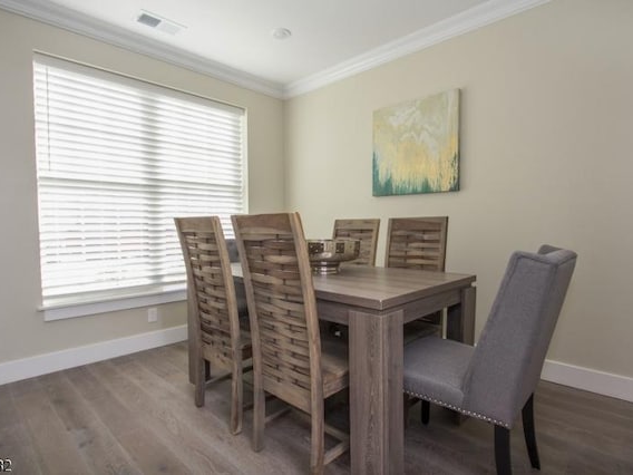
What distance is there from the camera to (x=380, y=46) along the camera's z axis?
10.6 ft

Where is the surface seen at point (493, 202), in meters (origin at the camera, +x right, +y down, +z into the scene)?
(1.28, -0.26, 2.69)

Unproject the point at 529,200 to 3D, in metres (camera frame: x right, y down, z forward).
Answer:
(1.45, -0.25, 2.52)

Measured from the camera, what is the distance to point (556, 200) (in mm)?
2412

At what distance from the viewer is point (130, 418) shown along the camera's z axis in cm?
198

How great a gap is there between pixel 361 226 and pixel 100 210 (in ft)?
6.84

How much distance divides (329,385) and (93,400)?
164 centimetres

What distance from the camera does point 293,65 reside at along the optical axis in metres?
3.59

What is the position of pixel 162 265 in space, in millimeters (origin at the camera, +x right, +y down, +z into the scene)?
(-1395, 256, 3281)

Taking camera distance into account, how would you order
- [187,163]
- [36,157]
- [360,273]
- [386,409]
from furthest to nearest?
1. [187,163]
2. [36,157]
3. [360,273]
4. [386,409]

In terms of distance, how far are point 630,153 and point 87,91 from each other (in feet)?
12.2

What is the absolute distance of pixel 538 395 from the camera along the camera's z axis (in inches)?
89.6

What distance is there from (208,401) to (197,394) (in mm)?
117

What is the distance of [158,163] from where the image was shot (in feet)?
10.7

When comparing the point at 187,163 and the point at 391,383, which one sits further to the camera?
the point at 187,163

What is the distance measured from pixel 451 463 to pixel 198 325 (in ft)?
4.75

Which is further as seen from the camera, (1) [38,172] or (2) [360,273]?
(1) [38,172]

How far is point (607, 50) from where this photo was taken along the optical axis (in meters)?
2.21

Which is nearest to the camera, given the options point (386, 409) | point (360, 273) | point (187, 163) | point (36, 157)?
point (386, 409)

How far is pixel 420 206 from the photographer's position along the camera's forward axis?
3.09 metres

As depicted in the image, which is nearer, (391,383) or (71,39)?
(391,383)

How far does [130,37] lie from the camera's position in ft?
9.68

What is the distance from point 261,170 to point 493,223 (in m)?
2.43
